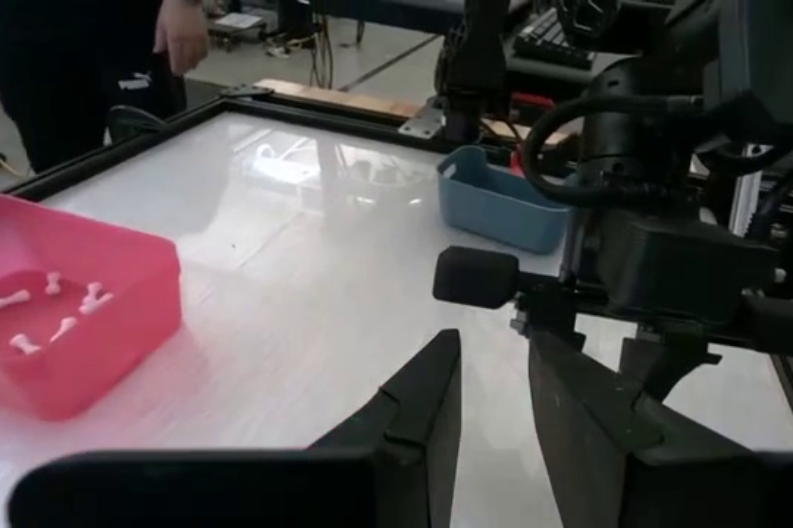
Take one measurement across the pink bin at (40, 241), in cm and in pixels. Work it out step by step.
Physical size ~ 13.7 cm
Edges: (5, 307), (179, 307)
Size in pixels = 179 - 5 = 174 px
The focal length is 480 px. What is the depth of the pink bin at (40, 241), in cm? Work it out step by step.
Depth = focal length * physical size / size in pixels = 480 * 13.7 / 174 = 37.8 cm
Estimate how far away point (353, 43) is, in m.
4.344
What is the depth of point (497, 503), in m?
0.284
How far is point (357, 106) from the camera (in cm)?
75.7
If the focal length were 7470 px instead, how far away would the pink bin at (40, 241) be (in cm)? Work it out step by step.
Depth = focal length * physical size / size in pixels = 7470 * 13.7 / 174 = 588.2 cm
